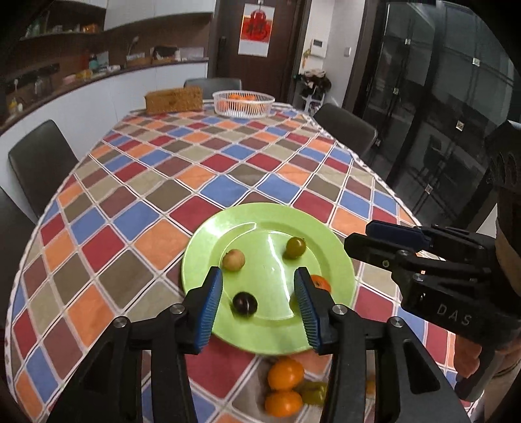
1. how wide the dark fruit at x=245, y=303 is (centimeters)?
2.7 centimeters
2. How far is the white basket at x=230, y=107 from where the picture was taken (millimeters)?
681 millimeters
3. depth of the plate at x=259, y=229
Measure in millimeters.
294 millimeters
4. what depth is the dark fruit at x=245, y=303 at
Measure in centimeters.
19.3 centimeters
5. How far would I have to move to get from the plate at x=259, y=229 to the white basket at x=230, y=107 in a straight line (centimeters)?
60.4 centimeters
